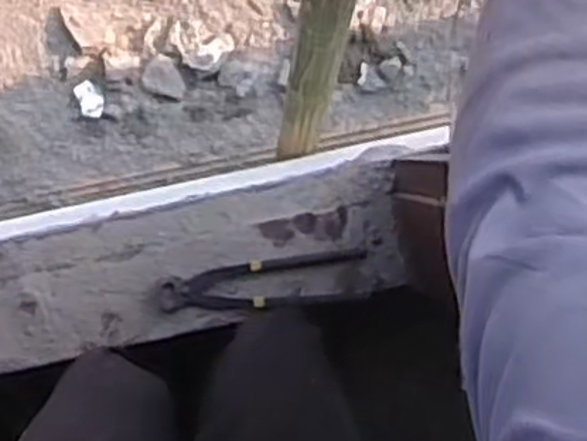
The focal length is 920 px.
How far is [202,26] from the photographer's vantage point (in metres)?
2.116

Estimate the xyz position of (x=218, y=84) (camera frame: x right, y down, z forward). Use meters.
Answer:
(-0.171, -0.310, 2.079)

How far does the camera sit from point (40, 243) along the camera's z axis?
919 millimetres

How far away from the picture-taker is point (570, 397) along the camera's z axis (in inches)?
12.38

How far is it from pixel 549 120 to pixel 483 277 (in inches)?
2.89

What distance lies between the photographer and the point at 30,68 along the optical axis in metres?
2.086

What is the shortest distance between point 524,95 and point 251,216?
0.569m

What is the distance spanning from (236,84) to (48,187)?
49.2cm

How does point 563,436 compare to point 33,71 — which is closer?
point 563,436

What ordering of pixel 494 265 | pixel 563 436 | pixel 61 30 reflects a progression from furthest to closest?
1. pixel 61 30
2. pixel 494 265
3. pixel 563 436

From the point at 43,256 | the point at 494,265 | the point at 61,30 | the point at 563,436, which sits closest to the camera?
the point at 563,436

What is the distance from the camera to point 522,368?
33.3 centimetres

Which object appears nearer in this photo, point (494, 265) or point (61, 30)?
point (494, 265)

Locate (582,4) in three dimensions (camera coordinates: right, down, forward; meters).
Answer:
(0.123, -0.092, 0.399)

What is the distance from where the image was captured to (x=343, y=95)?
2127 millimetres

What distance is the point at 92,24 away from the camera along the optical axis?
81.75 inches

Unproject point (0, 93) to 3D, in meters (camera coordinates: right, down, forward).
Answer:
(-0.673, -0.291, 2.079)

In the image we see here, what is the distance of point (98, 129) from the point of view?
2076 millimetres

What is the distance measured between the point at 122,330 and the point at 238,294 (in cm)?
12.4

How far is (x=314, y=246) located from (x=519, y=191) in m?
0.567

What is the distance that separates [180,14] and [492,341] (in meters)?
1.864

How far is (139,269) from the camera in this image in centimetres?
92.5

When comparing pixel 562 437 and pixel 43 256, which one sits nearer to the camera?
pixel 562 437
